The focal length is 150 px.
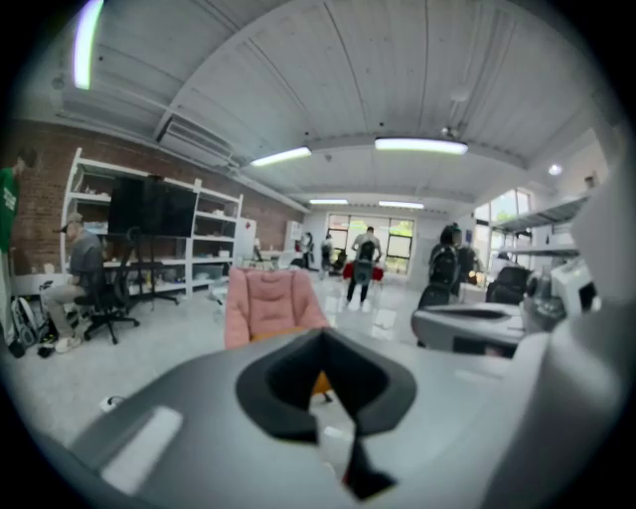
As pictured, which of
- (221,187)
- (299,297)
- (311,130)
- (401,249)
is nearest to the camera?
(299,297)

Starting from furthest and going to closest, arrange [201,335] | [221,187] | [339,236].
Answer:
[339,236]
[221,187]
[201,335]

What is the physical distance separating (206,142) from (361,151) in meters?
2.761

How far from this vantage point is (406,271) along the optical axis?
507.4 cm

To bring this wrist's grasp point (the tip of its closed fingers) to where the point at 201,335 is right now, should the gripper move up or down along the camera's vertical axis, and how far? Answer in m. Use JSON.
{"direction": "down", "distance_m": 0.844}

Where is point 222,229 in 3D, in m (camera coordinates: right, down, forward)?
(-2.317, -0.633, 3.172)

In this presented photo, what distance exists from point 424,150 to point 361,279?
8.122 feet

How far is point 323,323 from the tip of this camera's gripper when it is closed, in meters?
0.870

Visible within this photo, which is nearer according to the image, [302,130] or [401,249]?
[302,130]

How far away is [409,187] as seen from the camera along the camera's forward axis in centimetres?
334.0

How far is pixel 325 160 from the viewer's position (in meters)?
2.823

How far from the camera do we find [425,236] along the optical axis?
4.804 meters

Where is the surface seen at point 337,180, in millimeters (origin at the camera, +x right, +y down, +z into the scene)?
(477, -2015, 3736)

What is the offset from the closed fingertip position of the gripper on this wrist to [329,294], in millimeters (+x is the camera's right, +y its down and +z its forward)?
(229, 884, 3395)

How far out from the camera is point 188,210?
1.806 metres

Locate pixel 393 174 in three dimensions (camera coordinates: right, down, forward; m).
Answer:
(1.648, -1.825, 2.921)

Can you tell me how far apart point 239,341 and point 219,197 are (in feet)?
9.635

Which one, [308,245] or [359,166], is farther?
[308,245]

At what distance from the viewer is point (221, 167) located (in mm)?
2681

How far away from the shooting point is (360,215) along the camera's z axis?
18.013ft

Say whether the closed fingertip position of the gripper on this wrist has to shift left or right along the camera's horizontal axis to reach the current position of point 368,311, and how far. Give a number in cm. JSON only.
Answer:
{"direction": "right", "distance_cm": 91.6}

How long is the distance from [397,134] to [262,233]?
13.691ft

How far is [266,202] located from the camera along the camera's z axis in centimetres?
445.8

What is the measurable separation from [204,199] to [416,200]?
18.830 feet

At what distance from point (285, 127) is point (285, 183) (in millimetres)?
2402

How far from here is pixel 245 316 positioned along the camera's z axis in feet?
2.937

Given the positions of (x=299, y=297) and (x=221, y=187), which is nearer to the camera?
(x=299, y=297)
